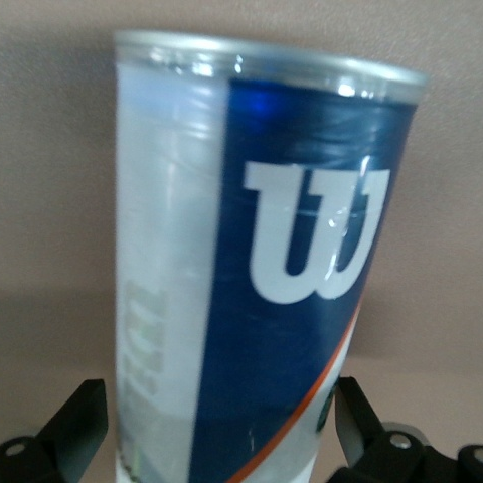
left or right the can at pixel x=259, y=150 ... Right.
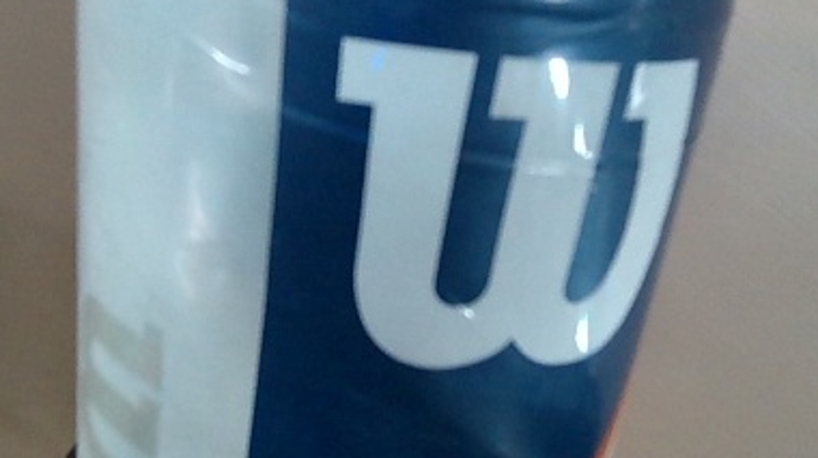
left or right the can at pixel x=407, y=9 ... Right.
